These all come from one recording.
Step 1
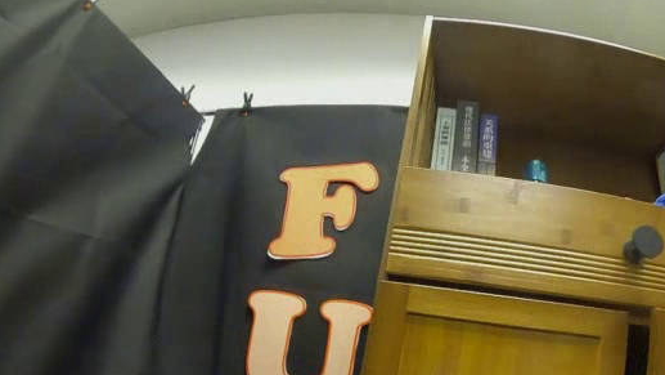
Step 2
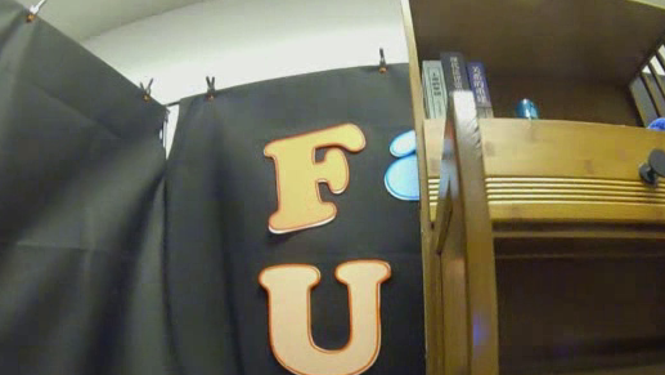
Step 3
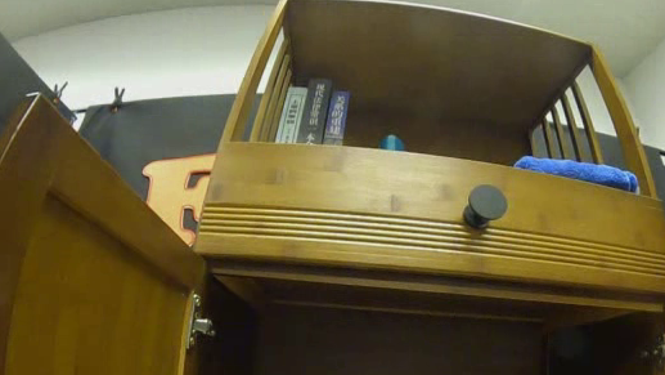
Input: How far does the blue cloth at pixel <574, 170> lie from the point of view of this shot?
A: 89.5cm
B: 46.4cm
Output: B
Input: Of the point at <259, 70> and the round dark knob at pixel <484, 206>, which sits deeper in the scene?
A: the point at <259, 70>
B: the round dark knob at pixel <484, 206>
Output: A
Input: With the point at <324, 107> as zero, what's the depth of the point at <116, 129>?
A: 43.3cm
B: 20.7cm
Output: A
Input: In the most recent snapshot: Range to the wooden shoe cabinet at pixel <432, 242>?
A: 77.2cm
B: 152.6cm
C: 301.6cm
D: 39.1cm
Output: D
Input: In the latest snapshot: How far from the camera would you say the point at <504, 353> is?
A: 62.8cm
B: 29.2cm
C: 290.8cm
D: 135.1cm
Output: A
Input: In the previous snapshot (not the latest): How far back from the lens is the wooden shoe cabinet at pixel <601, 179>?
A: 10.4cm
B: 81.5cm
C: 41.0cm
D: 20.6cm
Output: C
